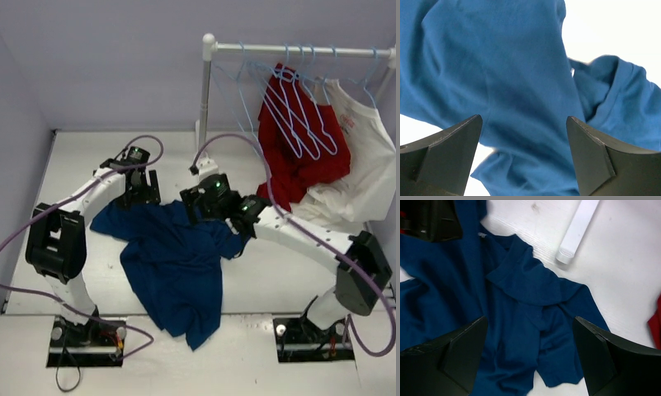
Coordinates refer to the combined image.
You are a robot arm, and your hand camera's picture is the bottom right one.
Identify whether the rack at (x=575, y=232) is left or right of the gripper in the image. Pretty sure it's right.
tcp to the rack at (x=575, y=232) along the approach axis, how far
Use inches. 7.2 in or so.
